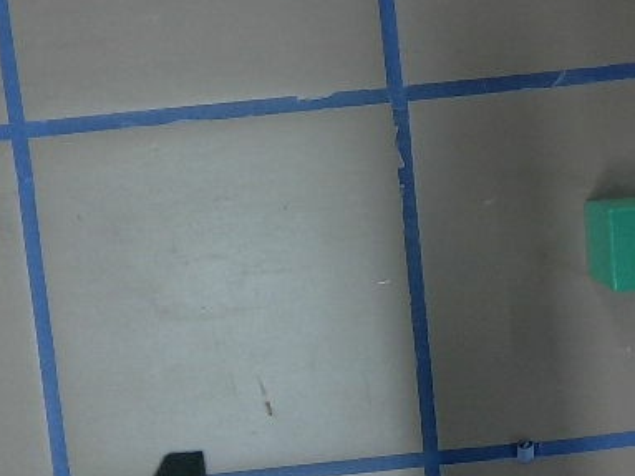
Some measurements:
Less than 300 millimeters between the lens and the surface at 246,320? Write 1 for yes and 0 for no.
0

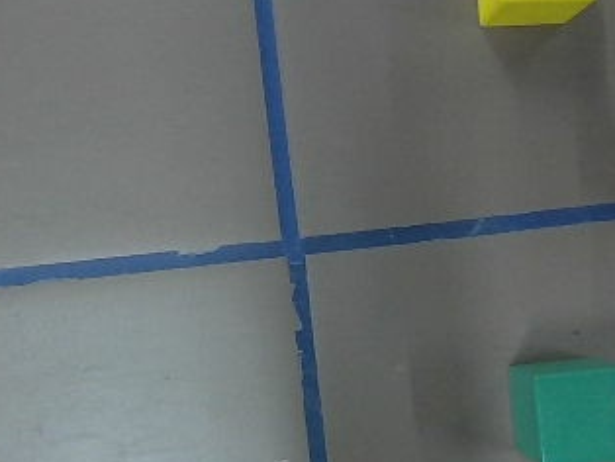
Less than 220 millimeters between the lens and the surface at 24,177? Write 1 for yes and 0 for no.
0

